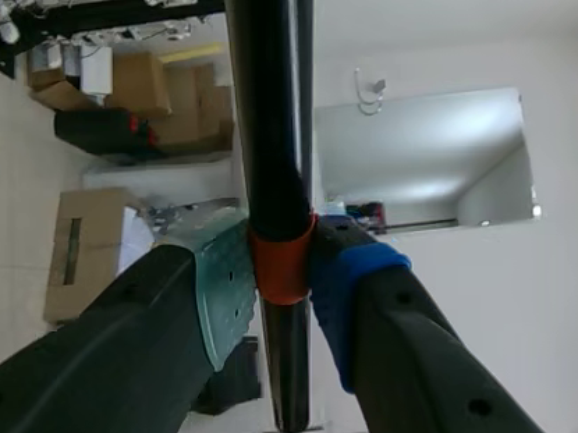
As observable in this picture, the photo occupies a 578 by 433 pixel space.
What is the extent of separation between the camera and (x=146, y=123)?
6.938 ft

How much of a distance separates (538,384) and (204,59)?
1.820 meters

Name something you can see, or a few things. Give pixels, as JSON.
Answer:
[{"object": "black rod", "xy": [270, 68]}]

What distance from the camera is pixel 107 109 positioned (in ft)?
6.364

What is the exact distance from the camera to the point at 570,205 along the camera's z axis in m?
2.104

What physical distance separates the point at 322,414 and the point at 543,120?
1488 millimetres

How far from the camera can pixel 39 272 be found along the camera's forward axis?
178.3cm

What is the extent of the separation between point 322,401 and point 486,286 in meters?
0.798

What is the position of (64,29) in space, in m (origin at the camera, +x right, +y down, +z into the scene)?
(-0.647, -0.541, 1.625)

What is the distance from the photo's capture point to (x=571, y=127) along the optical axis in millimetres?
2139

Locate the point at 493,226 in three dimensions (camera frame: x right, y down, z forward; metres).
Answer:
(0.830, 0.040, 2.153)

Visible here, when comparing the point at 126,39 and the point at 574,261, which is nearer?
the point at 126,39

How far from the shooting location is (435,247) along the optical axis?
2183 millimetres

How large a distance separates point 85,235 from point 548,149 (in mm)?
1786

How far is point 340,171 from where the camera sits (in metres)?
2.288

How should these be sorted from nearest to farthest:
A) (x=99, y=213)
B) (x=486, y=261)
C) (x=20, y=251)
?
(x=20, y=251)
(x=99, y=213)
(x=486, y=261)

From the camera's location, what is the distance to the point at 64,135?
6.446ft

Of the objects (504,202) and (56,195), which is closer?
(56,195)
